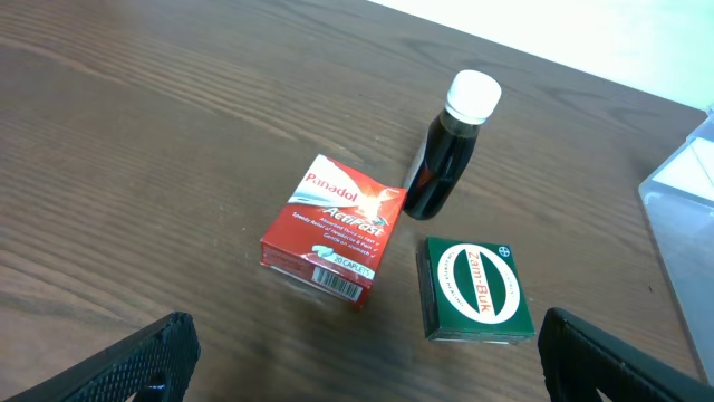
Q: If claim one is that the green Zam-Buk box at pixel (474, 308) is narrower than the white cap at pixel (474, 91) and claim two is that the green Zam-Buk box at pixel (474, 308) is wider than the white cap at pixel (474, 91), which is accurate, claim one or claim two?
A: Claim two.
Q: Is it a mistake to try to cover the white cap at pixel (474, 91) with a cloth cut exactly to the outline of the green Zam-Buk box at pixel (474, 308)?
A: No.
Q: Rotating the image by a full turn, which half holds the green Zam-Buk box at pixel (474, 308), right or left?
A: Right.
